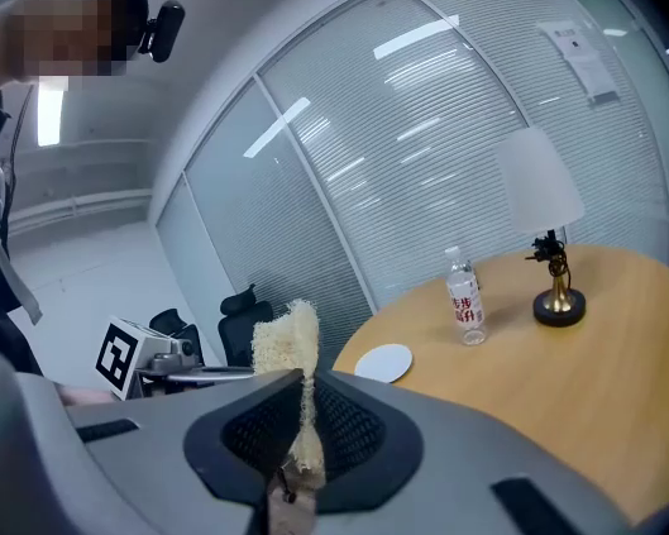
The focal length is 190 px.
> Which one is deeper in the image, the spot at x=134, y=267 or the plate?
The farther one is the spot at x=134, y=267.
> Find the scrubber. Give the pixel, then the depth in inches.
x=286, y=348, 4.3 in
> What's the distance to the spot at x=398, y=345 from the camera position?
The camera is 19.6 in from the spot at x=398, y=345.
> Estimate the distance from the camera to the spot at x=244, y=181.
Maybe 46.2 in.
